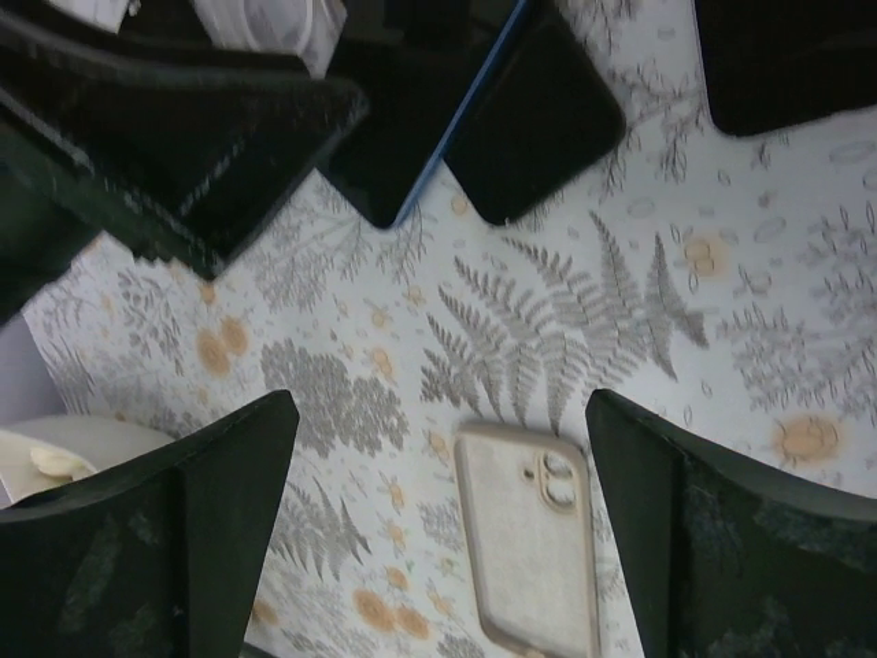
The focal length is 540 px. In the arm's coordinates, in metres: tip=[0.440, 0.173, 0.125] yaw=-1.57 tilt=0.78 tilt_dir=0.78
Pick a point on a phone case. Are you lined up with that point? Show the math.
Phone case: at (522, 480)
Spot straight below the gripper: (586, 307)
Gap right in the image ~ -0.029 m
Gap up in the image ~ -0.103 m
Image right, in the arm's axes = (cos(yaw), sin(yaw)) = (cos(-1.57), sin(-1.57)) = (0.001, -1.000)
Image up, in the arm's axes = (-sin(yaw), cos(yaw)) = (1.000, 0.001)
Move = gap right * image right + gap up * image up = -0.029 * (0.001, -1.000) + (-0.103) * (1.000, 0.001) = (-0.103, 0.029) m
New position = tip + move = (0.440, 0.173) + (-0.103, 0.029) = (0.337, 0.202) m
Distance to move = sqrt((-0.103)**2 + 0.029**2) = 0.107 m
Lined up (within 0.02 m)? 0.107 >= 0.02, so no
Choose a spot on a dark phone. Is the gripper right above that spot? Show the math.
Dark phone: at (546, 119)
Spot straight below the gripper: (586, 307)
Gap right in the image ~ -0.018 m
Gap up in the image ~ 0.076 m
Image right, in the arm's axes = (cos(yaw), sin(yaw)) = (cos(-1.57), sin(-1.57)) = (0.001, -1.000)
Image up, in the arm's axes = (-sin(yaw), cos(yaw)) = (1.000, 0.001)
Move = gap right * image right + gap up * image up = -0.018 * (0.001, -1.000) + 0.076 * (1.000, 0.001) = (0.076, 0.018) m
New position = tip + move = (0.440, 0.173) + (0.076, 0.018) = (0.516, 0.191) m
Distance to move = sqrt(0.076**2 + 0.018**2) = 0.078 m
Lined up (within 0.02 m)? 0.078 >= 0.02, so no
